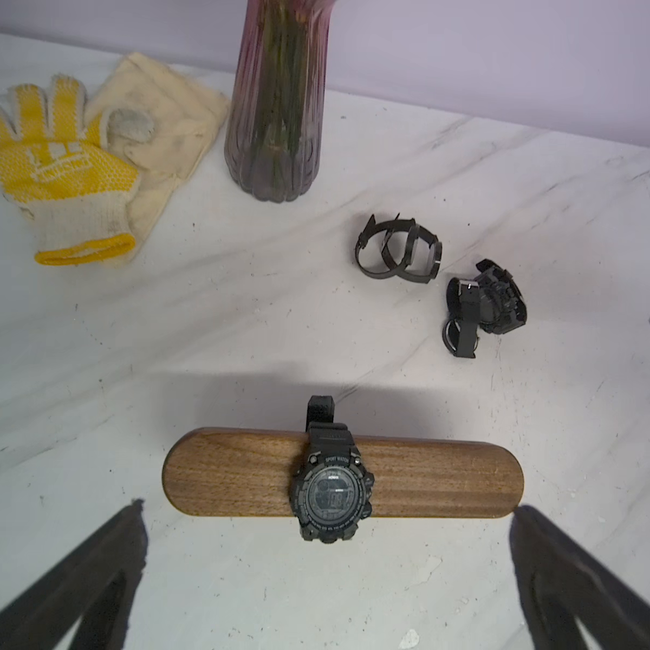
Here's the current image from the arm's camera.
How far is the stand at pixel (440, 478) laterally from where the fingertips are (cm)? Just the number. Use signs: + is right.
7.7
What is the distance between the camera and the stand at pixel (440, 478) (cm)? Just the number.
26.0
